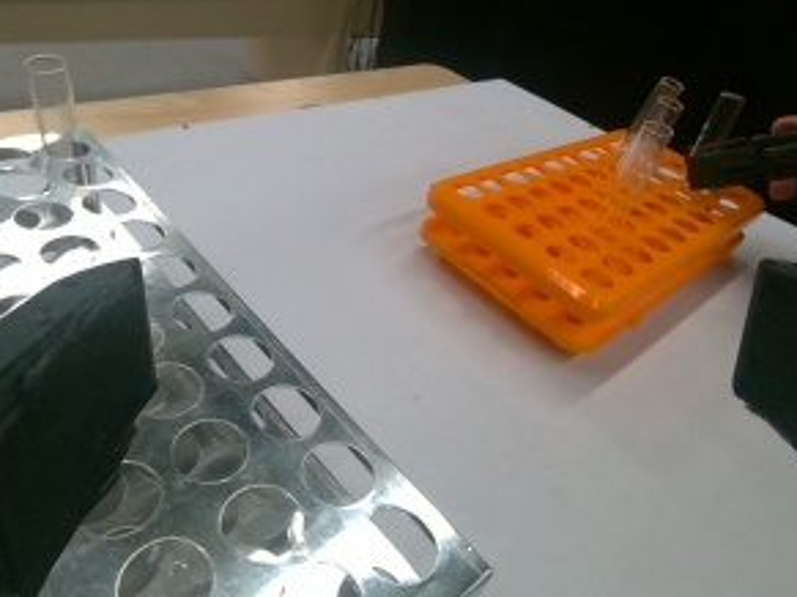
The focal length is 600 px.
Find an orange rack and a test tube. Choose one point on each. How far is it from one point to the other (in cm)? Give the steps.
Orange rack: pixel (576, 261), depth ≈ 30.7 cm
Test tube: pixel (53, 91), depth ≈ 22.3 cm
Offset across the image ≈ 23.4 cm
Depth offset = 30.7 - 22.3 = 8.4 cm
Distance = sqrt(offset across the image^2 + depth offset^2) = sqrt(23.4^2 + 8.4^2) = 24.9 cm
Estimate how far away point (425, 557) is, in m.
0.139
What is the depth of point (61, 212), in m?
0.214
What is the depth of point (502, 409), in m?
0.281
